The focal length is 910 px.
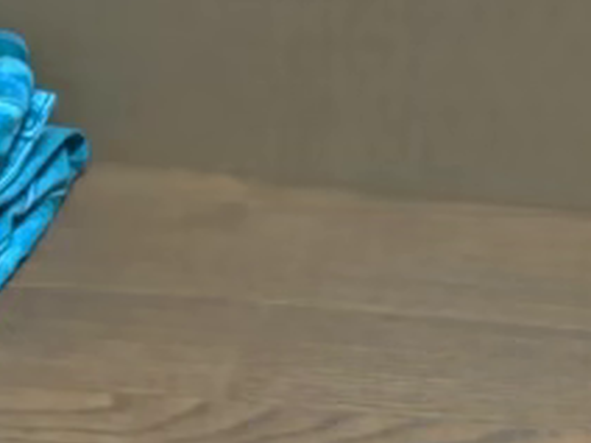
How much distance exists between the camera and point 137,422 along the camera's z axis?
1.258 ft

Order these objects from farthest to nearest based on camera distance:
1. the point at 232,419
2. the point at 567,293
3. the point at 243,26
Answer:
the point at 243,26, the point at 567,293, the point at 232,419

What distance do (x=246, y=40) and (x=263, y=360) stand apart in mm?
235

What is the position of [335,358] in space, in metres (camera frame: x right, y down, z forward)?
(0.020, 0.066, 0.435)

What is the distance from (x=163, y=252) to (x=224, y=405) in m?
0.144

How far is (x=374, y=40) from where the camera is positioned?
1.890ft

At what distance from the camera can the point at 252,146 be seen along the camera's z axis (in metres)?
0.616

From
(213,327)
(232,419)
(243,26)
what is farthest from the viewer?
(243,26)

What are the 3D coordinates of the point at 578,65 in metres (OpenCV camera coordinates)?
(0.182, -0.100, 0.572)

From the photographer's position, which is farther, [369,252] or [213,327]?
[369,252]

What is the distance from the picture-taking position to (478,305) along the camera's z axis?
49.0 centimetres

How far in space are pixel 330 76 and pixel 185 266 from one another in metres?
0.164

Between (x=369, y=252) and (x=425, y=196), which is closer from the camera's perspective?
(x=369, y=252)

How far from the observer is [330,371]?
0.423 m

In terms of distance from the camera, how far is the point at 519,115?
59.0cm

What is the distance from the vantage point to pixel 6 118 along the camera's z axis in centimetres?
49.9

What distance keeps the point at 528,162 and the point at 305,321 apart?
0.741 ft

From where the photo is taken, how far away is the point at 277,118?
0.605m

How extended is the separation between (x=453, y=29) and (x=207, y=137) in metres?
0.174

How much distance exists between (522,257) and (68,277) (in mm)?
261

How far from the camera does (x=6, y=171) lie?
0.499 meters

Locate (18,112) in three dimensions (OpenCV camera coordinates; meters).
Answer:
(-0.142, -0.055, 0.507)

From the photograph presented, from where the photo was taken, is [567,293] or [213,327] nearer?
[213,327]
